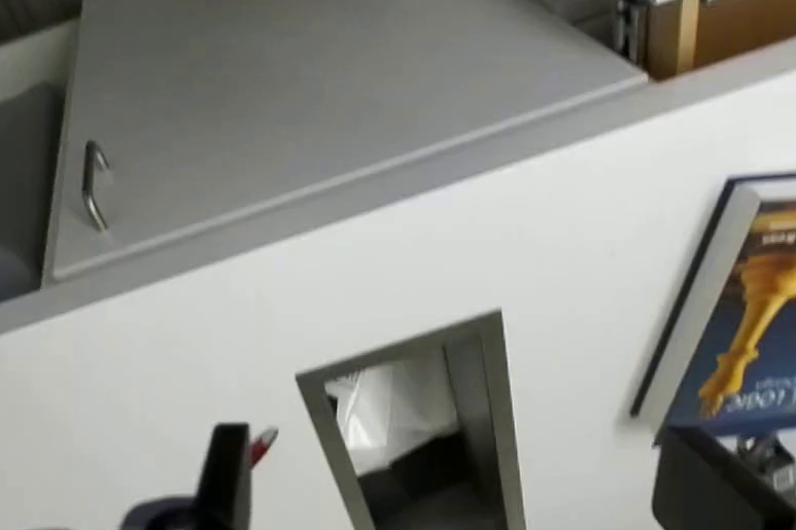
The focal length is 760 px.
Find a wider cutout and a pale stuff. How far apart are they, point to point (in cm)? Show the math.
Wider cutout: pixel (508, 436), depth ≈ 67.9 cm
Pale stuff: pixel (398, 405), depth ≈ 70.5 cm
Gap across the image ≈ 9.9 cm
Depth gap = 70.5 - 67.9 = 2.6 cm
Straight-line distance = √(gap across the image² + depth gap²) = √(9.9² + 2.6²) = 10.2 cm
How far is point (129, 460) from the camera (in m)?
0.609
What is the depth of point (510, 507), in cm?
75.2
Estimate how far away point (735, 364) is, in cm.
64.2
